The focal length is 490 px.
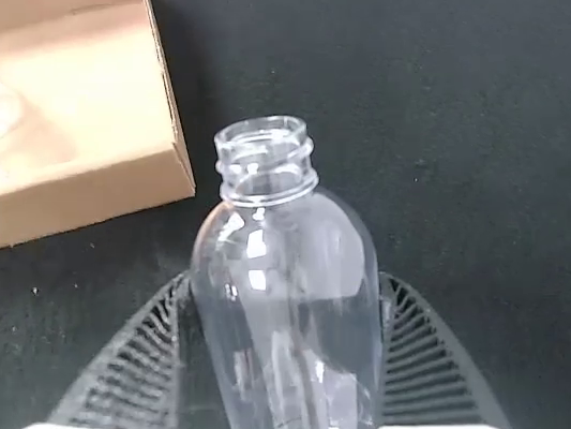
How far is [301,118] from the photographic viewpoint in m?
0.29

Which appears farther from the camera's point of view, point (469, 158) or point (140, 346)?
point (469, 158)

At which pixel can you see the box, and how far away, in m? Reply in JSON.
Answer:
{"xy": [76, 185], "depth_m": 0.227}

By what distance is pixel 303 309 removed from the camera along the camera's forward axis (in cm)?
10.7

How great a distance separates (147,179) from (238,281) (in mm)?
145

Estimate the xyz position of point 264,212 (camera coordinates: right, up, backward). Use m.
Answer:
(-0.005, 0.000, -0.104)

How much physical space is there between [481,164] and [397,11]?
0.12 metres

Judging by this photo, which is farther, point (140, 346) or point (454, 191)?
point (454, 191)

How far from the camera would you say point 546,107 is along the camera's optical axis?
0.28 metres

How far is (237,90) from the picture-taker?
0.30 meters

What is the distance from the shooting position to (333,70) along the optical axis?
0.30m

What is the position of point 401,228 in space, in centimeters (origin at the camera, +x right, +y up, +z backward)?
(6.1, -0.8, -25.5)

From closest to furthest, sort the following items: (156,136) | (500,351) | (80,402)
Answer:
1. (80,402)
2. (500,351)
3. (156,136)

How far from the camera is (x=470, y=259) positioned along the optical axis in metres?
0.25

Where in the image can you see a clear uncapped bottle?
(280,261)

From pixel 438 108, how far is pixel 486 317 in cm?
12.2

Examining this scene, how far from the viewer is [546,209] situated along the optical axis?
0.25m

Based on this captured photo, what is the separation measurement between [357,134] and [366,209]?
48 mm

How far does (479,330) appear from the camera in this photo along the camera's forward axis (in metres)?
0.23
